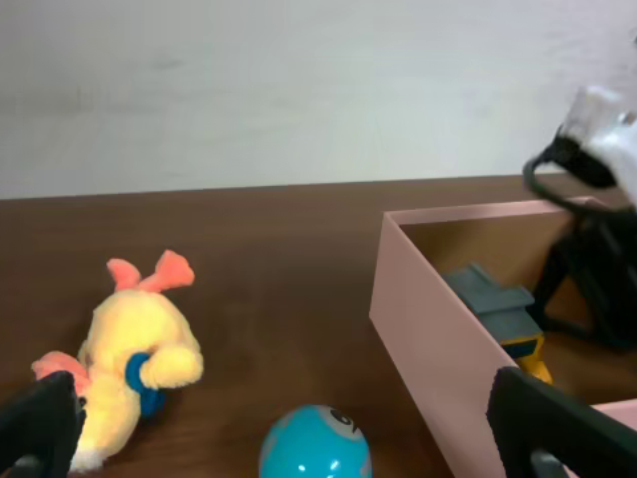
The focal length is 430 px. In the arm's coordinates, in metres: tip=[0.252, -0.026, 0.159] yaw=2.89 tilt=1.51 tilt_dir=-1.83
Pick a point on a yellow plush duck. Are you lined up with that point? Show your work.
Yellow plush duck: pixel (138, 353)
Spot straight below the gripper: below the image
Offset right in the image ≈ -0.091 m
Offset up in the image ≈ 0.132 m
Image right, in the arm's axes = (cos(yaw), sin(yaw)) = (cos(2.89), sin(2.89)) = (-0.969, 0.249)
Image up, in the arm's axes = (-sin(yaw), cos(yaw)) = (-0.249, -0.969)
Move = offset right × image right + offset up × image up = -0.091 × (-0.969, 0.249) + 0.132 × (-0.249, -0.969) = (0.055, -0.151) m
New position = tip + move = (0.252, -0.026) + (0.055, -0.151) = (0.307, -0.177) m
Distance to move = √(0.055² + (-0.151)²) = 0.161 m
Lined up (within 0.02 m)? 0.161 ≥ 0.02, so no
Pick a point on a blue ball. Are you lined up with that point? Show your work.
Blue ball: pixel (316, 445)
Spot straight below the gripper: below the image
Offset right in the image ≈ 0.016 m
Offset up in the image ≈ 0.066 m
Image right, in the arm's axes = (cos(yaw), sin(yaw)) = (cos(2.89), sin(2.89)) = (-0.969, 0.249)
Image up, in the arm's axes = (-sin(yaw), cos(yaw)) = (-0.249, -0.969)
Move = offset right × image right + offset up × image up = 0.016 × (-0.969, 0.249) + 0.066 × (-0.249, -0.969) = (-0.032, -0.060) m
New position = tip + move = (0.252, -0.026) + (-0.032, -0.060) = (0.220, -0.086) m
Distance to move = √((-0.032)² + (-0.060)²) = 0.068 m
Lined up (within 0.02 m)? 0.068 ≥ 0.02, so no
